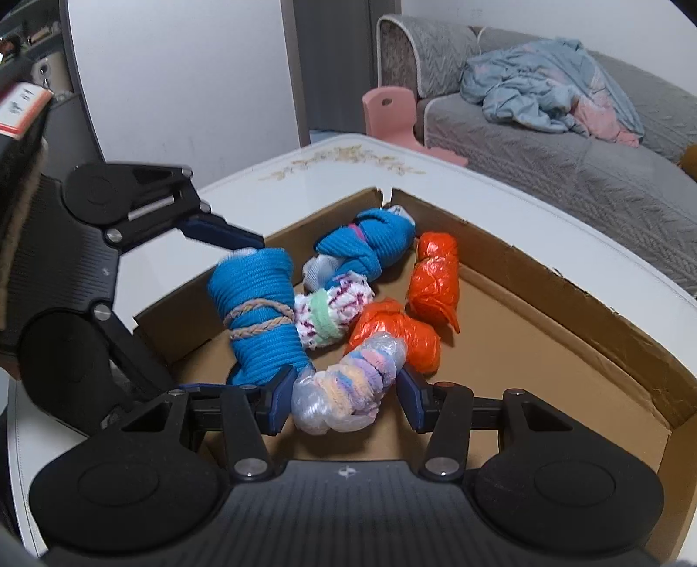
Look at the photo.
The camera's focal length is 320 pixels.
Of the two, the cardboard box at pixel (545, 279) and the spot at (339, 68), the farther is the spot at (339, 68).
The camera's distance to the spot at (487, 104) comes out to 0.882 meters.
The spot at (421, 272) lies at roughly 0.207 meters from the camera.
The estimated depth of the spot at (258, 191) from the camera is 0.398 meters.
